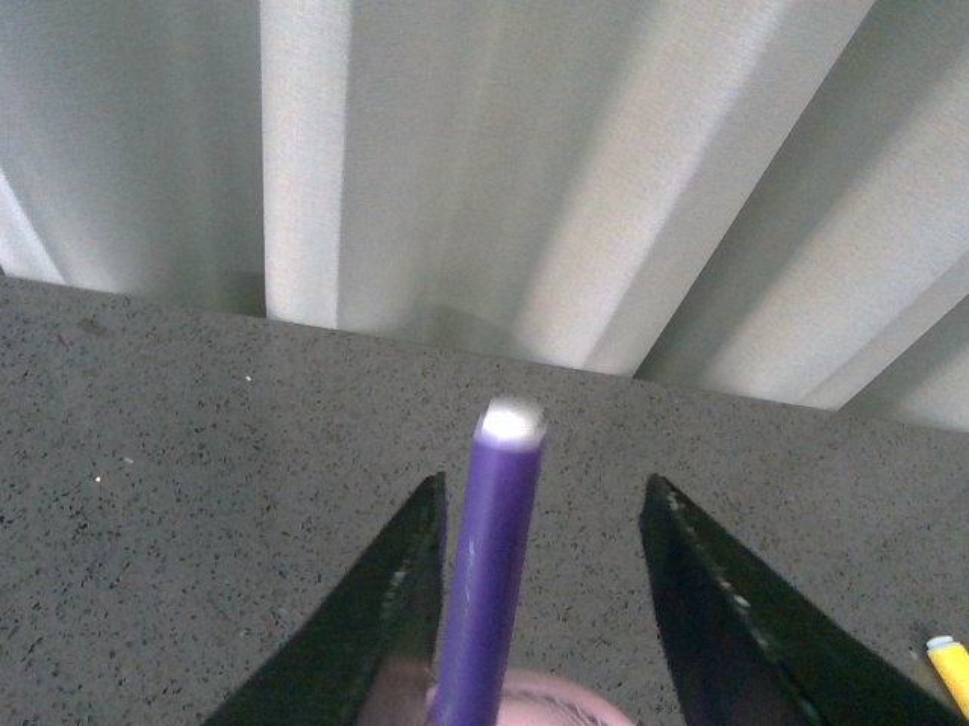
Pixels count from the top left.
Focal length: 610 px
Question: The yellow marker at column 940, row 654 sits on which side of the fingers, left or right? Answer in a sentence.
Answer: Measured against the claw, the yellow marker at column 940, row 654 lies right.

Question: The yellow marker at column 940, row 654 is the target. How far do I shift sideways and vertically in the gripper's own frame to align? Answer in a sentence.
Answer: The sideways and vertical offset from the gripper's axis to the yellow marker at column 940, row 654 is 22.0 centimetres to the right and 20.3 centimetres down.

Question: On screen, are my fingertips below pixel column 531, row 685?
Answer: No.

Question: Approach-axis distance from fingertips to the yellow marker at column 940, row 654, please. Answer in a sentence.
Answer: Along the tool axis, the yellow marker at column 940, row 654 sits beyond the tool tip by 11.1 centimetres.

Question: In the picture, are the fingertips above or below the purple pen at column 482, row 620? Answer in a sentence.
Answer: In the picture, the fingertips are above the purple pen at column 482, row 620.

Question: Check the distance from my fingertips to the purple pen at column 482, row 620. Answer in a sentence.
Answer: The separation between the fingertips and the purple pen at column 482, row 620 measures 2.2 centimetres.

